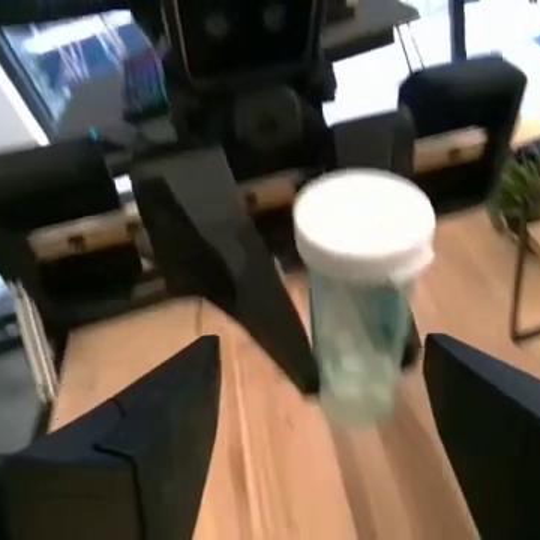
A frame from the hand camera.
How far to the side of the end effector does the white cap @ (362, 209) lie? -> 0.3 cm right
